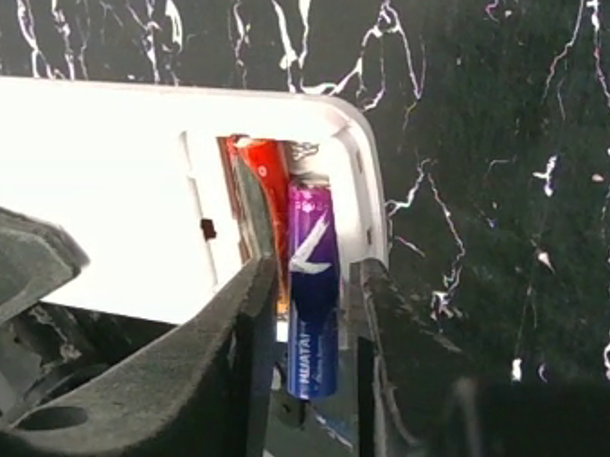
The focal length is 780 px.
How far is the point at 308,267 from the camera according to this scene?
148 mm

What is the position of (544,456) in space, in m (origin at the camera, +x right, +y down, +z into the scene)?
(0.011, 0.011, 0.036)

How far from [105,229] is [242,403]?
0.056 m

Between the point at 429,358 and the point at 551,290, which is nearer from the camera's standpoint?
the point at 429,358

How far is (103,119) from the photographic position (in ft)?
0.497

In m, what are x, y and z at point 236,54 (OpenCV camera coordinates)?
(-0.034, -0.087, 0.388)

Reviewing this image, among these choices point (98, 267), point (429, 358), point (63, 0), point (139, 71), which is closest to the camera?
point (429, 358)

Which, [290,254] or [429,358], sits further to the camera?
[290,254]

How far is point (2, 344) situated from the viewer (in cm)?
41.3

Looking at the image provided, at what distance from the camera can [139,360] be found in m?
0.098

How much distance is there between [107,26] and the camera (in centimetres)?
46.6

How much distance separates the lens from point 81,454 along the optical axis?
55 millimetres

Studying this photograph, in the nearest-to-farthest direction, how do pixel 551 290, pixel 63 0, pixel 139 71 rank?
pixel 551 290, pixel 139 71, pixel 63 0

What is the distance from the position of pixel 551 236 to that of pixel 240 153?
181 millimetres

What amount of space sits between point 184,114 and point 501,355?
0.230 meters

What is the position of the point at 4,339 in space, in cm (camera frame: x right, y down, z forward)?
(-15.4, 5.6, 41.3)

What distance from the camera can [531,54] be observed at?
0.881 feet

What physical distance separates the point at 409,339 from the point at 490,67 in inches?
8.03

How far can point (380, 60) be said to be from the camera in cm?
32.1

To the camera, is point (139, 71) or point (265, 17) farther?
point (139, 71)

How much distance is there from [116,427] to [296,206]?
8.0cm

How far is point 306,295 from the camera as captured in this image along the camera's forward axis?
0.495 feet

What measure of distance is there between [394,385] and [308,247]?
0.063m
